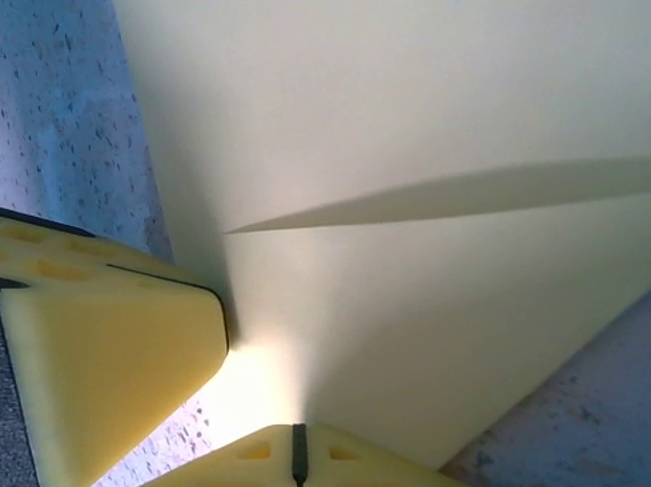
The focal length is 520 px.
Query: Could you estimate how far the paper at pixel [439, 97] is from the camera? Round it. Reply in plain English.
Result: Depth: 6 cm.
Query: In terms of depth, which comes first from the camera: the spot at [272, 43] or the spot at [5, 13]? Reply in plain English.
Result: The spot at [272, 43] is closer.
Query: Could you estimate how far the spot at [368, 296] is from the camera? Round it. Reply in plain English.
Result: Roughly 8 cm from the viewpoint.
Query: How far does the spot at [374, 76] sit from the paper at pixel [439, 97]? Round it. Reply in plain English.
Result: Around 1 cm, point to point.
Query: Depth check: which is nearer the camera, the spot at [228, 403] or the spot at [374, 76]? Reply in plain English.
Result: The spot at [374, 76].
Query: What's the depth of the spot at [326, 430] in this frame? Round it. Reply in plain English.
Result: 9 cm, roughly.
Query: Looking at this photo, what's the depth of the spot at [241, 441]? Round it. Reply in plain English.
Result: Approximately 8 cm.
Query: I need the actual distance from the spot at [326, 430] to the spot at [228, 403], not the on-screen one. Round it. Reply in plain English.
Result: 3 cm
